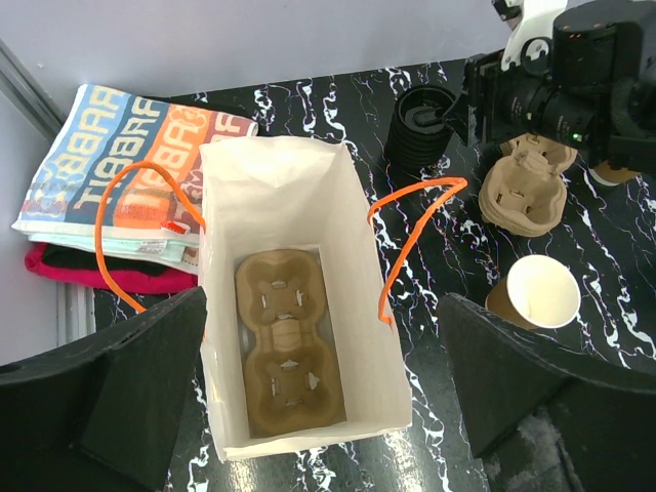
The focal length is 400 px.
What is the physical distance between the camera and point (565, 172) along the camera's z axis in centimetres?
64.3

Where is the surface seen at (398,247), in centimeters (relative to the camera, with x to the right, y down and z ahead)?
(9.8, -0.3, 57.1)

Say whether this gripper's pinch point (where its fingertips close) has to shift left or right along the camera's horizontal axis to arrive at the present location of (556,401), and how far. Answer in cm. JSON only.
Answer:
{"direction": "right", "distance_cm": 4.4}

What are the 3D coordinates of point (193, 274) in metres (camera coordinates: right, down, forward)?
(-0.170, 0.031, 0.499)

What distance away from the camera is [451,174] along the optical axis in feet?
2.048

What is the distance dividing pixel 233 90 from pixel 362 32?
0.225 meters

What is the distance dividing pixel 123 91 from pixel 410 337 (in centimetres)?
55.6

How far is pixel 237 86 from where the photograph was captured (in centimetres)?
65.4

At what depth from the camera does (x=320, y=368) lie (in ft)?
1.550

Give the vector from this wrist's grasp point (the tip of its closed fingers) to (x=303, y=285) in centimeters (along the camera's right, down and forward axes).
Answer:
(-3.1, 2.7, 36.5)

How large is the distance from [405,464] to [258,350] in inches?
8.65

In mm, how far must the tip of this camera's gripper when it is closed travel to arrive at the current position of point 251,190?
223

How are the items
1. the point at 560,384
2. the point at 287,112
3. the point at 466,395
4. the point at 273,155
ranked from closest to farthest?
the point at 560,384 → the point at 466,395 → the point at 273,155 → the point at 287,112

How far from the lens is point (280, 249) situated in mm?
508

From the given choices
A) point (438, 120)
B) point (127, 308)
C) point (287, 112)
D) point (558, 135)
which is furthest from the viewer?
point (287, 112)

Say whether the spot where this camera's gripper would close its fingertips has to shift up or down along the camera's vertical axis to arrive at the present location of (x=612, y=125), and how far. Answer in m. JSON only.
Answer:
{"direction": "up", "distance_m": 0.125}

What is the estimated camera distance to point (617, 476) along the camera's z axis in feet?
0.203

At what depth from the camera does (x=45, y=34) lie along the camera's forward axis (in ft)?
1.623

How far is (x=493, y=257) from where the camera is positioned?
57.7 cm

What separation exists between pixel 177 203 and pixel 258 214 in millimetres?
160

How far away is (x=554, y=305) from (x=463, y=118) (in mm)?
247

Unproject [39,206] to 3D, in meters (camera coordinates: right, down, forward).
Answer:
(-0.359, -0.053, 0.489)

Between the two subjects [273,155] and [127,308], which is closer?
[273,155]

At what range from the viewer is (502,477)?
0.096 m

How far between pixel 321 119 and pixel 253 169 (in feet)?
1.171

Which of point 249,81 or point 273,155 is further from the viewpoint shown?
point 249,81

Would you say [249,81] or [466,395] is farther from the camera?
[249,81]
